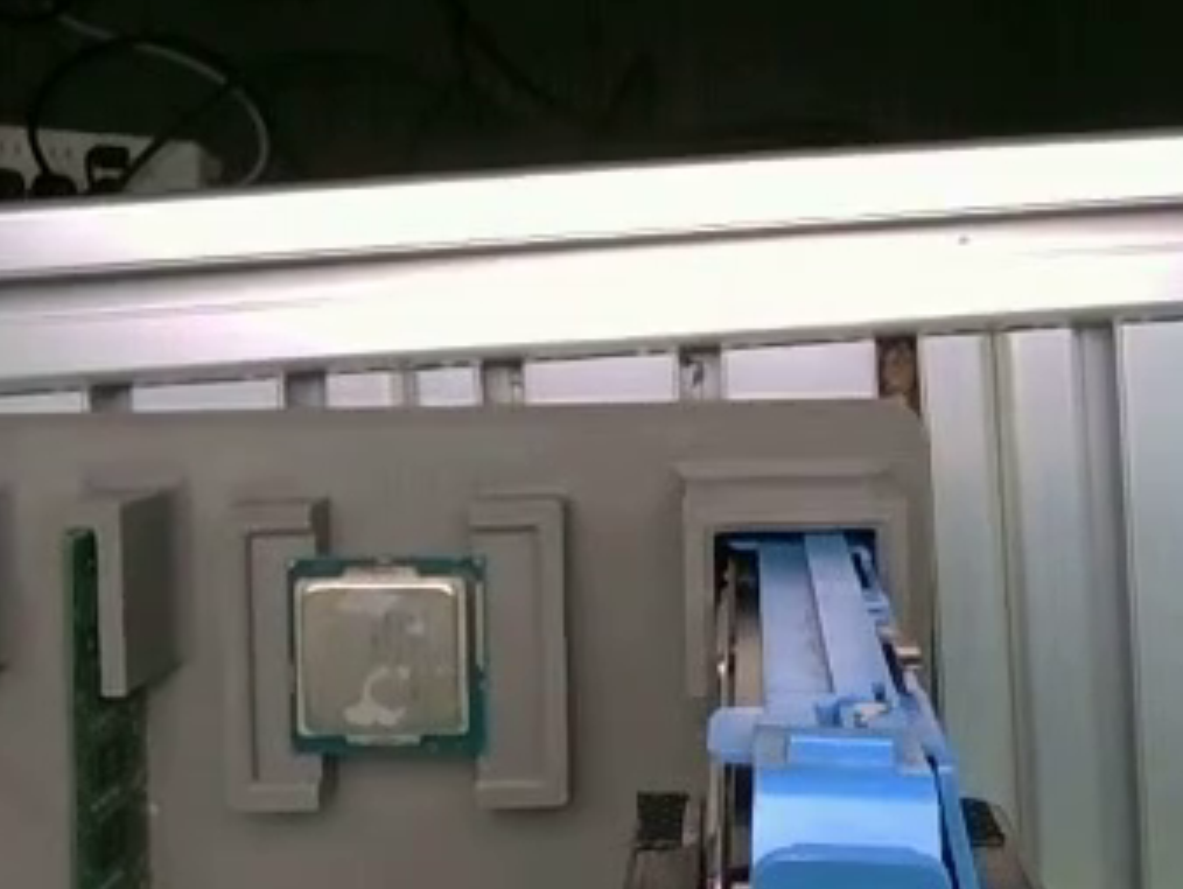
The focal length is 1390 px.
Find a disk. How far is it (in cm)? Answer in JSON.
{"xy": [813, 673], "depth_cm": 17.4}
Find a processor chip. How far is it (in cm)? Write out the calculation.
Position in the image: (383, 659)
Edges: (292, 656), (484, 656)
Size in pixels = 484 - 292 = 192 px
True size ≈ 3.6 cm
Depth = focal length × true size / size in pixels = 1390 × 3.6 / 192 = 26.1 cm
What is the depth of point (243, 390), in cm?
28.1
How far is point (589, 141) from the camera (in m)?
1.116
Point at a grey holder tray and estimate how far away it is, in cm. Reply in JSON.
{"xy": [572, 463], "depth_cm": 27.6}
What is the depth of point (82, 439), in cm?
27.6
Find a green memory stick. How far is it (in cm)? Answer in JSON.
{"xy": [89, 792], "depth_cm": 25.5}
